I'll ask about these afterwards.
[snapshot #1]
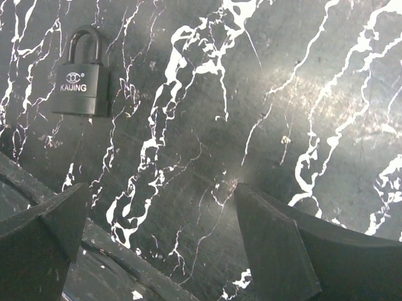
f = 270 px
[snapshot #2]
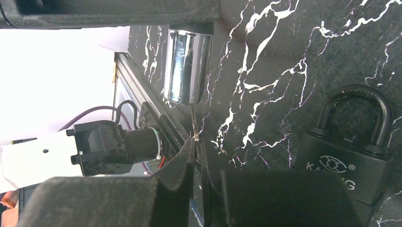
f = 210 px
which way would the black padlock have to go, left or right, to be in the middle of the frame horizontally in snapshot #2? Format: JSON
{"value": "left"}
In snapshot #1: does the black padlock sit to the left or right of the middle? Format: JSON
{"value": "left"}
